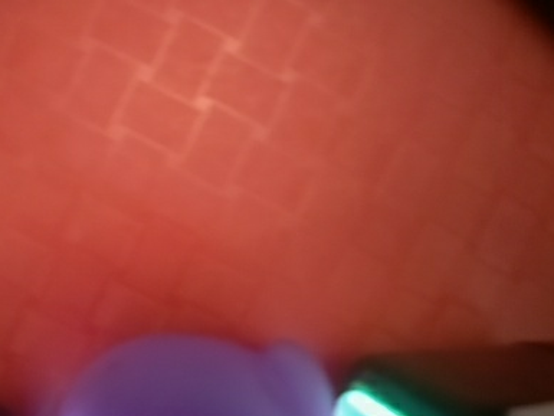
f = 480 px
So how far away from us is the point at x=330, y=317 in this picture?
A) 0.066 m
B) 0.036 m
A

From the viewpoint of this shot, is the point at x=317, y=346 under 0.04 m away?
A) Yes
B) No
B

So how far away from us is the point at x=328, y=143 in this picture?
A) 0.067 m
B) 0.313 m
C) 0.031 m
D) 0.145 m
A

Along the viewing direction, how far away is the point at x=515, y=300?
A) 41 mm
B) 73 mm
B

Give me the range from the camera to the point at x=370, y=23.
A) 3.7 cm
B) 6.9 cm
B

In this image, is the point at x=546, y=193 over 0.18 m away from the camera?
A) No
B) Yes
A

